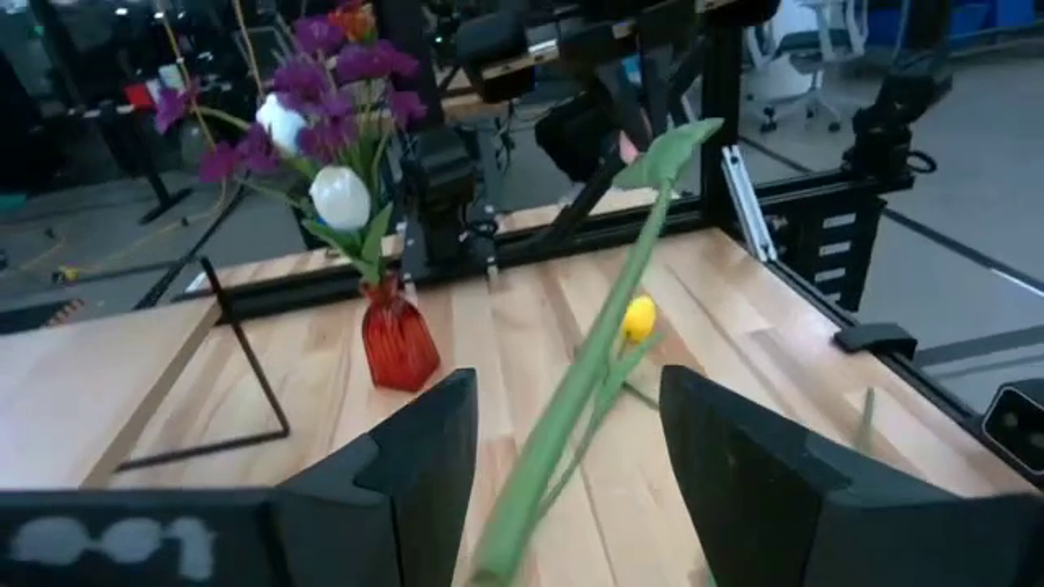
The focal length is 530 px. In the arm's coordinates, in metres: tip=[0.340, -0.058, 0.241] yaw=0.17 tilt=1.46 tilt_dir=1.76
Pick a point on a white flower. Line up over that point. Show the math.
White flower: at (340, 196)
Spot straight below the gripper: below the image
Offset right in the image ≈ -0.138 m
Offset up in the image ≈ 0.257 m
Image right, in the arm's axes = (cos(yaw), sin(yaw)) = (cos(0.17), sin(0.17)) = (0.986, 0.169)
Image up, in the arm's axes = (-sin(yaw), cos(yaw)) = (-0.169, 0.986)
Move = offset right · image right + offset up · image up = -0.138 · (0.986, 0.169) + 0.257 · (-0.169, 0.986) = (-0.180, 0.230) m
New position = tip + move = (0.340, -0.058) + (-0.180, 0.230) = (0.160, 0.172) m
Distance to move = √((-0.180)² + 0.230²) = 0.292 m
Already lined up (within 0.02 m)? 0.292 ≥ 0.02, so no
